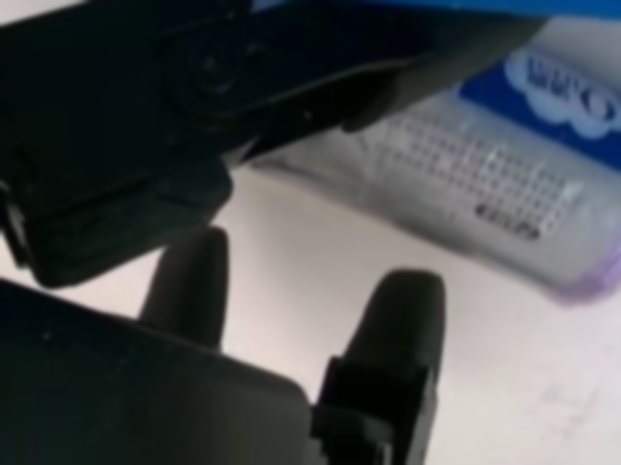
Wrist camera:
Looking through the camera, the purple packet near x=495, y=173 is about 5.4 inches away.
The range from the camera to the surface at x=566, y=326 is 10.0 inches.
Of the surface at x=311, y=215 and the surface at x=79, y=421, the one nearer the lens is the surface at x=79, y=421.
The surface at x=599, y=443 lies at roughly 12.3 inches from the camera.
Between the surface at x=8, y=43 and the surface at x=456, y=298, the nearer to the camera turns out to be the surface at x=8, y=43.
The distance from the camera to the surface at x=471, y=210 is 5.6 inches.
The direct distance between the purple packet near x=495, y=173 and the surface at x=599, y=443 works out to 8.6 inches.
